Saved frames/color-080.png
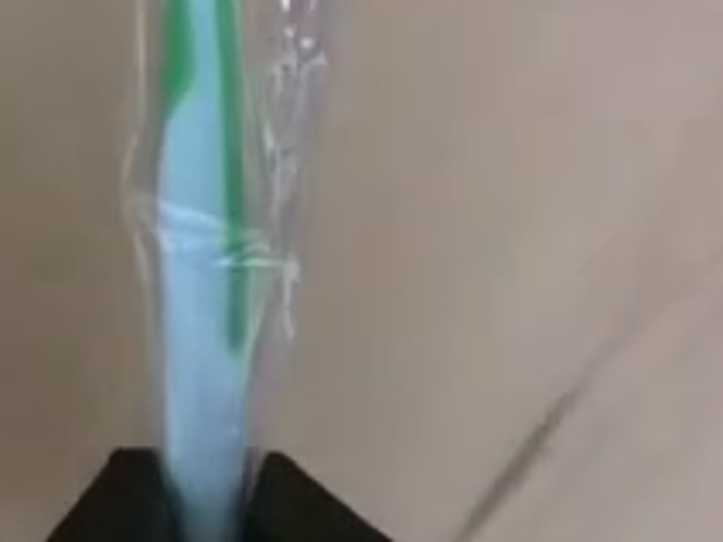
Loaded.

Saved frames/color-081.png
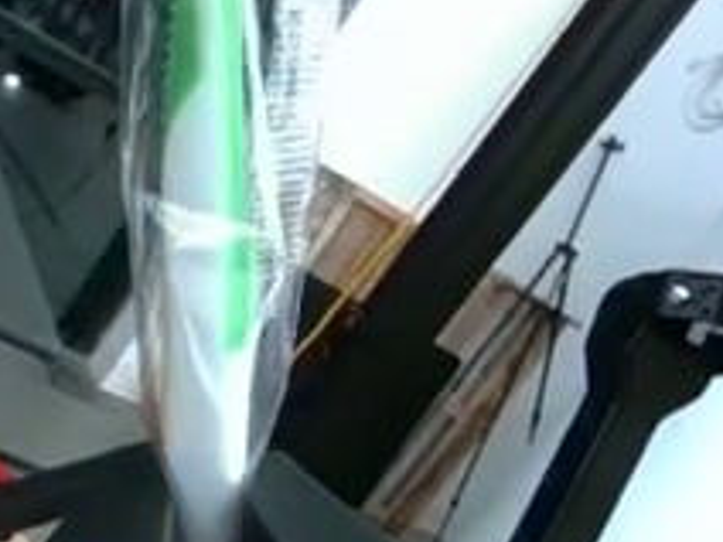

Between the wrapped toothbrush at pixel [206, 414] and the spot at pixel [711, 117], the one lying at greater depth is the spot at pixel [711, 117].
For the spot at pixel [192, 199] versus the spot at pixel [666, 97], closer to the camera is the spot at pixel [192, 199].
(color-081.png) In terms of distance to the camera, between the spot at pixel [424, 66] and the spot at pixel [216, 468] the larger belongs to the spot at pixel [424, 66].
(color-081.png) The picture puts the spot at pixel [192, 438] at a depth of 10.4 cm.
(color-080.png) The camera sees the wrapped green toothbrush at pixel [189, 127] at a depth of 11.0 cm.
